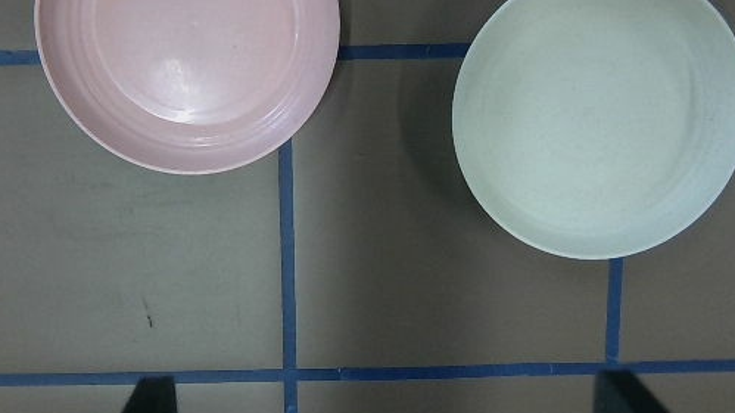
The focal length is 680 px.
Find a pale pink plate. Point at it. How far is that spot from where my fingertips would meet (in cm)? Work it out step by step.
Where the fingertips would meet: pixel (380, 388), depth ~ 16.0 cm
Pale pink plate: pixel (186, 18), depth ~ 47.2 cm
Ahead = object depth - fingertip depth = 47.2 - 16.0 = 31.2 cm
Right of the fingertips ~ -11.0 cm
Down from the fingertips ~ -14.3 cm
Distance = sqrt(ahead**2 + right**2 + down**2) = sqrt(31.2**2 + (-11.0)**2 + (-14.3)**2) = 36.0 cm
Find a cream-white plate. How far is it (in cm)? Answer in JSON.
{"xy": [598, 108], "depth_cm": 48.0}
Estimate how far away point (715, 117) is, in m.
0.472
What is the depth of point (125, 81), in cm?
47.7
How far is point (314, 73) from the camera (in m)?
0.467
